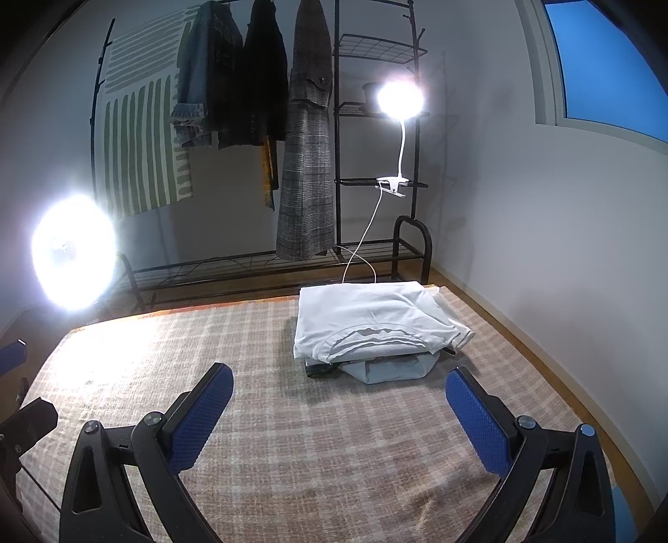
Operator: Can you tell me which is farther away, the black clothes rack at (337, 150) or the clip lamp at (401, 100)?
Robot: That would be the black clothes rack.
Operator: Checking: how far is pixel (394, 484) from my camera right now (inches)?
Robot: I'd estimate 8.7 in.
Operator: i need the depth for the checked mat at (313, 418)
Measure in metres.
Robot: 0.315 m or so.
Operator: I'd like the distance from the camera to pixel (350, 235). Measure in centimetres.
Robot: About 165.7 cm.
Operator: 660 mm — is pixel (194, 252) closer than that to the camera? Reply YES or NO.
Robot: NO
